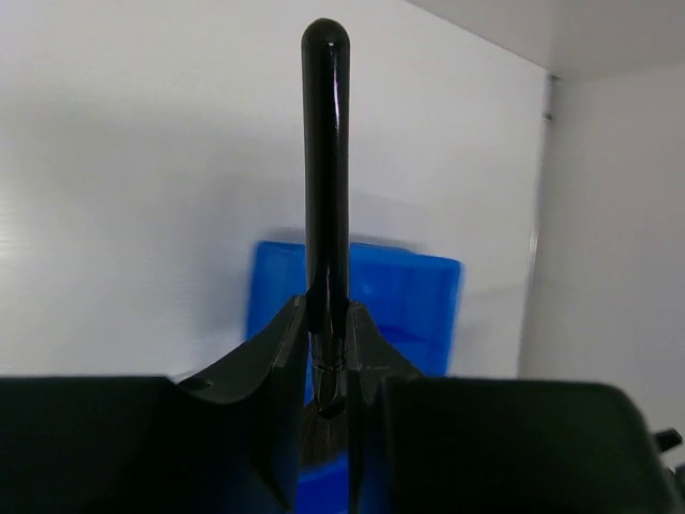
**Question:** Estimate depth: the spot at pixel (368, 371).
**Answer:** Its depth is about 84 mm.

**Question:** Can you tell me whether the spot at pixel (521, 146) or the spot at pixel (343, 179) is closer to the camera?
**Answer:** Looks like the spot at pixel (343, 179).

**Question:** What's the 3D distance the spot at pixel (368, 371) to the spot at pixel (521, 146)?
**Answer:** About 616 mm.

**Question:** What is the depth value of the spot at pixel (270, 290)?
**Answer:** 358 mm.

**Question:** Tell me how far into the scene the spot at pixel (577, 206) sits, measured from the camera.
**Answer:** Approximately 695 mm.

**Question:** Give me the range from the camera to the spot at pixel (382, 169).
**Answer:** 450 mm from the camera.

